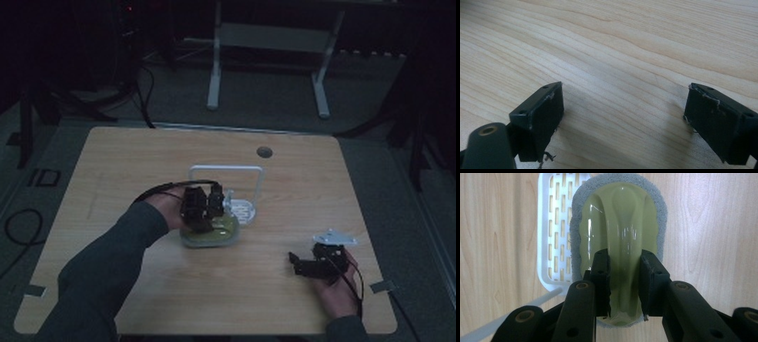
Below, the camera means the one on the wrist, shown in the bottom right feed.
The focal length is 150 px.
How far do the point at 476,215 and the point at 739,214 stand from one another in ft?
1.186

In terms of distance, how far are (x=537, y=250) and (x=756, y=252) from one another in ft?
0.915

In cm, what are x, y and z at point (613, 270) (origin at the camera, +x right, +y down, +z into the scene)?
(0.3, 0.8, 9.6)

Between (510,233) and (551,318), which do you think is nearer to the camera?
(551,318)

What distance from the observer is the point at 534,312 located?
60mm

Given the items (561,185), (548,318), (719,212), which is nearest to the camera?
(548,318)

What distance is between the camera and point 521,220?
0.736 ft

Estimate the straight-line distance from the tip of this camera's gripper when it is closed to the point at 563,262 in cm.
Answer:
11.8

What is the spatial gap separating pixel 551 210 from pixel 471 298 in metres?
0.209

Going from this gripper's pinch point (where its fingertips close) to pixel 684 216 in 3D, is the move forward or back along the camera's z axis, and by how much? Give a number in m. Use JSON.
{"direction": "forward", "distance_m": 0.071}

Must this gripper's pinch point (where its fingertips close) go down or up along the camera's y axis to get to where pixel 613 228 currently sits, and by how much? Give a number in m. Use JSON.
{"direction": "up", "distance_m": 0.019}

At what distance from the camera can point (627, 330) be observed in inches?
8.22

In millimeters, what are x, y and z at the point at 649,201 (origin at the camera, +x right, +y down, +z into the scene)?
(27, -37, 101)

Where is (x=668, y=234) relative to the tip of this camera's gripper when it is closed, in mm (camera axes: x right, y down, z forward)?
(64, -30, 77)

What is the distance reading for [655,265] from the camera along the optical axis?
8.5 cm

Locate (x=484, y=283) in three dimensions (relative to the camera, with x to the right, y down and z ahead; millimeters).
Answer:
(-204, 42, 247)

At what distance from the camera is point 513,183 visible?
0.221 meters

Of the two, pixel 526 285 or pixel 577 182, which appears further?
pixel 526 285

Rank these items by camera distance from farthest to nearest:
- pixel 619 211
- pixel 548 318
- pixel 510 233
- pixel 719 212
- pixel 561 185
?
pixel 510 233
pixel 561 185
pixel 719 212
pixel 619 211
pixel 548 318

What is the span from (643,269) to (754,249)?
0.548 feet

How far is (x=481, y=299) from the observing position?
25.2cm

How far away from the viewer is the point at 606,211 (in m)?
0.093

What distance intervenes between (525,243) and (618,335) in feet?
0.627

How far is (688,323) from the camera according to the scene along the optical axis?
54 mm

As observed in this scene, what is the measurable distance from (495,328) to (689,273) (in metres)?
0.197

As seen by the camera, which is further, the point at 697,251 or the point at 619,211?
the point at 697,251

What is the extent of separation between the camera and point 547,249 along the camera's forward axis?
0.207 metres
